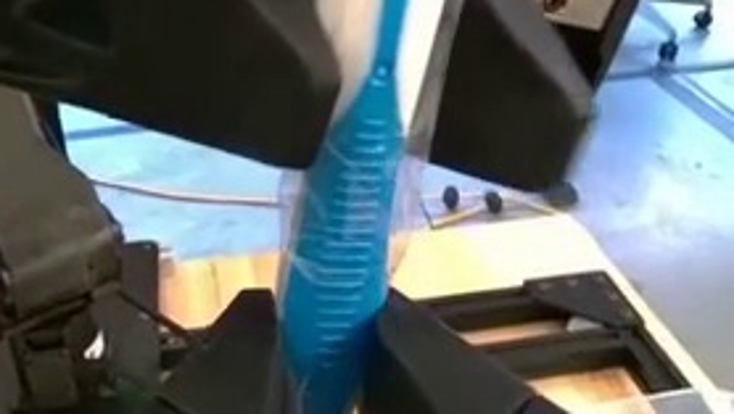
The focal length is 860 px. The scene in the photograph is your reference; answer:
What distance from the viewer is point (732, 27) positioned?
3.58 meters

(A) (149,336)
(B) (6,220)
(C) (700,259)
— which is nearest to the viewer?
(B) (6,220)

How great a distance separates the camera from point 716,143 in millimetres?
2789

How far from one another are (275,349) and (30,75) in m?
0.06

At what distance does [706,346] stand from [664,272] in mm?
280

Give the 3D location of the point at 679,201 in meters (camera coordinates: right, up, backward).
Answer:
(0.843, 0.018, -2.481)

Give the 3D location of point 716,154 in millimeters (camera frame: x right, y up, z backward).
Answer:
(1033, 163, -2721)

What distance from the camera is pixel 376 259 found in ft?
0.29

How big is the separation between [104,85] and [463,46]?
45 millimetres

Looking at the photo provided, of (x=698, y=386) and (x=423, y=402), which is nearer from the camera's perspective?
(x=423, y=402)

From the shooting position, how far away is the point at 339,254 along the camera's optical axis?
3.48 inches

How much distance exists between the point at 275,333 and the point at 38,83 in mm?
55

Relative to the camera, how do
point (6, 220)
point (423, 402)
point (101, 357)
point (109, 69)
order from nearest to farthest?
point (423, 402) → point (109, 69) → point (6, 220) → point (101, 357)

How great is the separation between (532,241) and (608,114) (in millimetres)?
2377

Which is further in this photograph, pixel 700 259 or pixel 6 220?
pixel 700 259

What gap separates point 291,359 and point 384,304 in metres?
0.01

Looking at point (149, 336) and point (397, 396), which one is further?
point (149, 336)

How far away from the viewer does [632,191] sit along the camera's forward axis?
2543mm

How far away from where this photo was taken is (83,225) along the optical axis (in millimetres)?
476

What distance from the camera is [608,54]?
195 mm

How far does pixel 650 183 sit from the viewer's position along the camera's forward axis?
8.486 ft

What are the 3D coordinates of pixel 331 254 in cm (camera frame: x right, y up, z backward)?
(-0.4, -0.5, -8.8)

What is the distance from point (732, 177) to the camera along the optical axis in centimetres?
259.1
